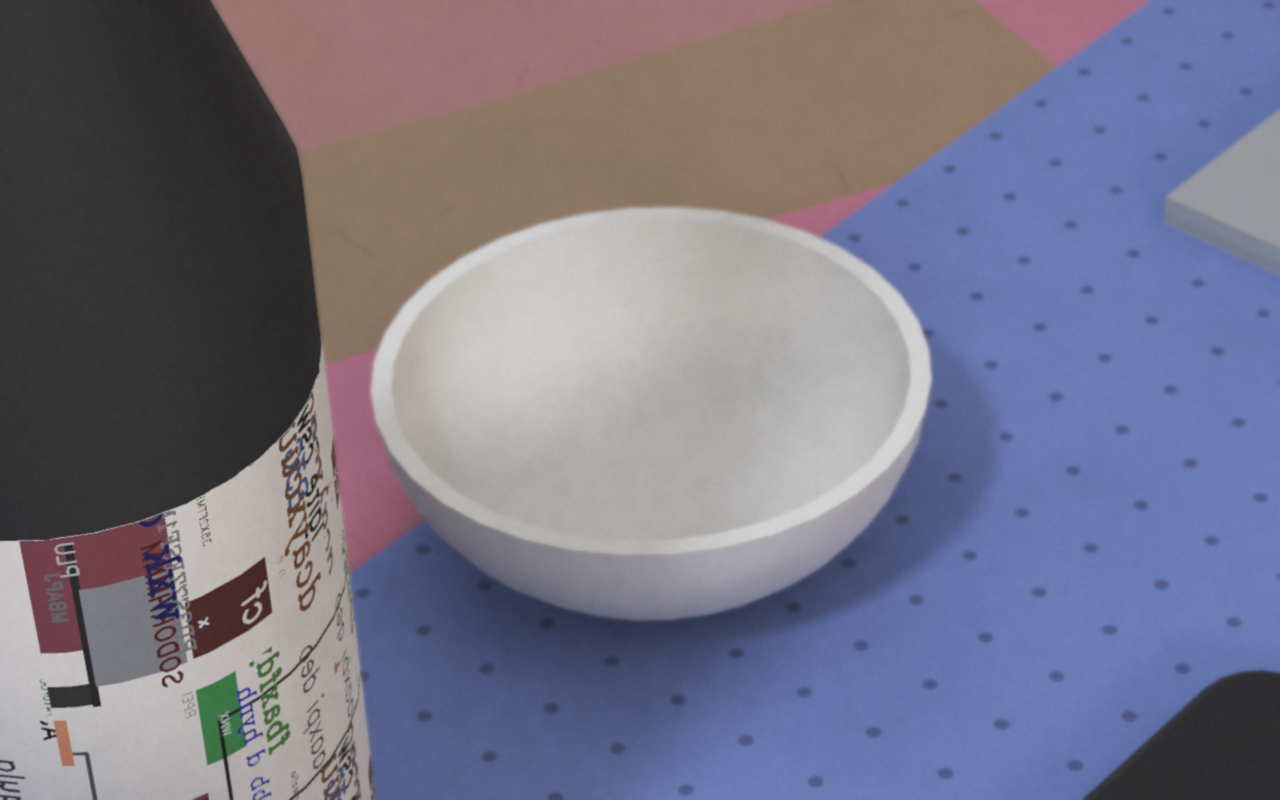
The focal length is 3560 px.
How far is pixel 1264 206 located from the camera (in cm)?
60.1

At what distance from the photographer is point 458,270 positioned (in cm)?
55.4

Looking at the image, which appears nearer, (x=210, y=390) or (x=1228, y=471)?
(x=210, y=390)

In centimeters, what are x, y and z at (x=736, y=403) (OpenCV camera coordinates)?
(1.5, 0.1, 56.4)

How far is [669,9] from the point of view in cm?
66.7

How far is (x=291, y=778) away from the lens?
414 millimetres

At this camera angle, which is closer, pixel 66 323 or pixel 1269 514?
pixel 66 323

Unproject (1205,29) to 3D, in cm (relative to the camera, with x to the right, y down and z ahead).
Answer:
(10.4, -6.8, 65.4)

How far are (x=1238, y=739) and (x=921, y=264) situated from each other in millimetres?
130

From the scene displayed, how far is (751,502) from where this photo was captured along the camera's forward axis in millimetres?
548

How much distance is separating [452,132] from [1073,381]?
129 millimetres

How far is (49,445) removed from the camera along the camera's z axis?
36.9cm

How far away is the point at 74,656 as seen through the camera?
0.387m

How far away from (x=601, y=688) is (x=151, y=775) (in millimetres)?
132

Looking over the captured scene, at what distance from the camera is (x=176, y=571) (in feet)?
1.262

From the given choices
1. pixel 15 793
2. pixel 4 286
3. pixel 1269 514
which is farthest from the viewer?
pixel 1269 514

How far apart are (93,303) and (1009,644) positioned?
0.669 feet

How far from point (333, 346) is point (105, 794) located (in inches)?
7.77

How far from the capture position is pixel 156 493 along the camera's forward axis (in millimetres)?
377

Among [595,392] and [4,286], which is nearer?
[4,286]

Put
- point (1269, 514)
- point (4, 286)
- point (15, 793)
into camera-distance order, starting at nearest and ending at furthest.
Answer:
point (4, 286) → point (15, 793) → point (1269, 514)

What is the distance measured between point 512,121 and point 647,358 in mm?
87

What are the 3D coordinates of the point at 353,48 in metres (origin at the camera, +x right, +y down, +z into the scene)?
(-0.053, -0.065, 0.660)
